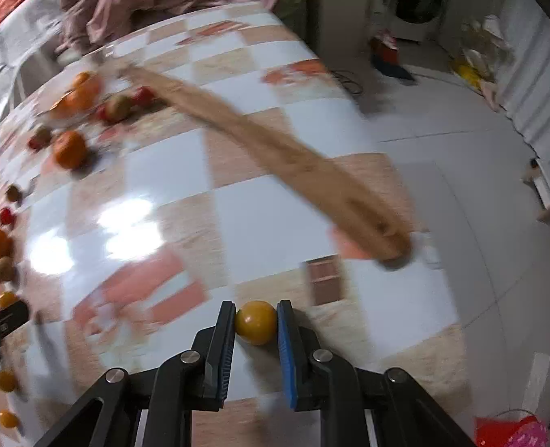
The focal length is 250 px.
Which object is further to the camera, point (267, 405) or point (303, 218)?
point (303, 218)

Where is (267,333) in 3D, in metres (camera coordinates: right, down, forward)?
(-0.003, 0.050, 0.105)

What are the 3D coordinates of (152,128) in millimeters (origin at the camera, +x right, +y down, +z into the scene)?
(-106, -87, 190)

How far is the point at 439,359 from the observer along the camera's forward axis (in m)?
0.109

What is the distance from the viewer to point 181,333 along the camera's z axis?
0.402 feet

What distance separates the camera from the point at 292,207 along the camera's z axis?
0.152m

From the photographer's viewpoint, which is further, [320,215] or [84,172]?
[84,172]

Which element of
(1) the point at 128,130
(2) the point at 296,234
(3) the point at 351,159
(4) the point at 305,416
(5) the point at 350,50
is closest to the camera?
(4) the point at 305,416

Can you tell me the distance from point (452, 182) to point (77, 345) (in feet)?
3.811

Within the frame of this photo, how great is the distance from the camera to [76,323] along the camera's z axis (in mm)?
122

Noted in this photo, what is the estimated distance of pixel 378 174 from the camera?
6.30 inches

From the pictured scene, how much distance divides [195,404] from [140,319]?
0.091m

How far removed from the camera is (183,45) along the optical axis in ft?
0.852

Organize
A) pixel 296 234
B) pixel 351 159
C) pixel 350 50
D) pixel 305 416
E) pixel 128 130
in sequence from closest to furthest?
pixel 305 416, pixel 296 234, pixel 351 159, pixel 128 130, pixel 350 50

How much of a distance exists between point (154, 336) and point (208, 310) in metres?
0.038

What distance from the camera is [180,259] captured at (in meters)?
0.140

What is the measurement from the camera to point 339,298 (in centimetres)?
12.9

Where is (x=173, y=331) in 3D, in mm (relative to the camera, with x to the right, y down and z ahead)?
(-57, 60, 123)

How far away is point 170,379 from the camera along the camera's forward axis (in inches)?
2.19

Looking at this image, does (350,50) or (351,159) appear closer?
(351,159)

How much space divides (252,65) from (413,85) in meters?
1.354

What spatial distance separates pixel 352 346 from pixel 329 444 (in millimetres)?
86

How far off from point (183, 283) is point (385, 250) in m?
0.116
